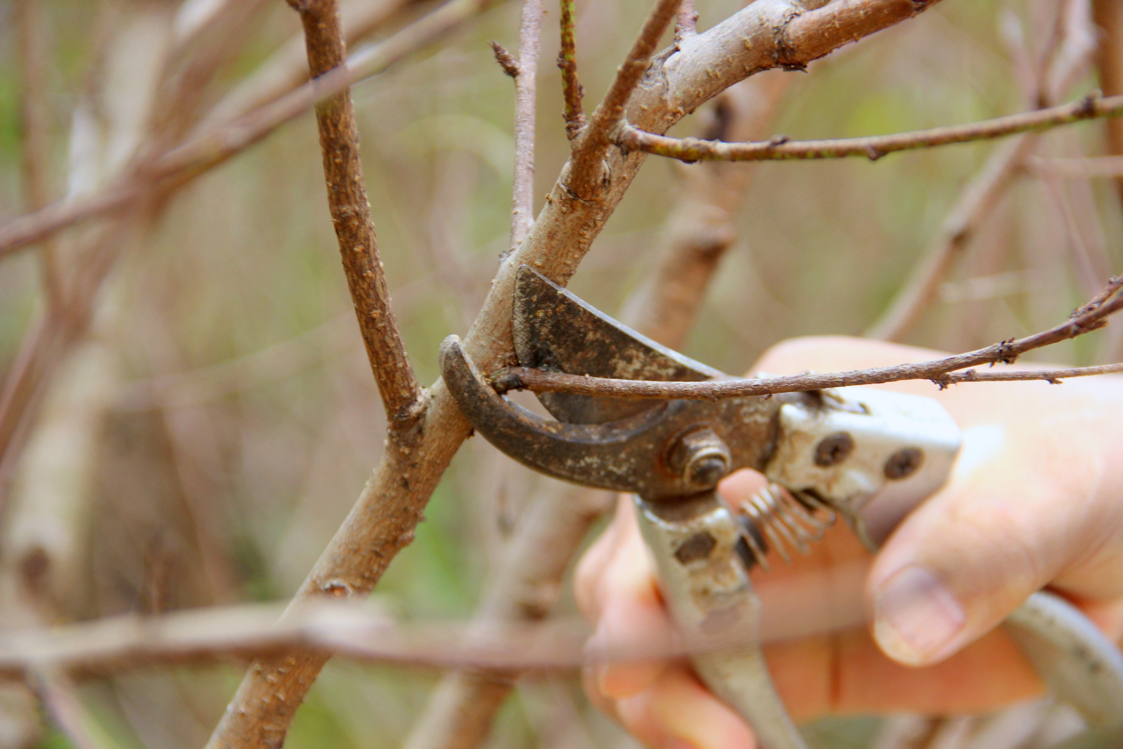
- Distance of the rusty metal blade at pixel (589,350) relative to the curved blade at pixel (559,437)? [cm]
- 1.8 centimetres
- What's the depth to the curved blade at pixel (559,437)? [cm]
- 19.3 centimetres
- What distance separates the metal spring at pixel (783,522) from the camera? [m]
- 0.265 metres
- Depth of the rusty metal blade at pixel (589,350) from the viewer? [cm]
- 19.1 centimetres
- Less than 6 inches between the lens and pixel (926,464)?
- No
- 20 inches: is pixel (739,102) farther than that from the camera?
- No
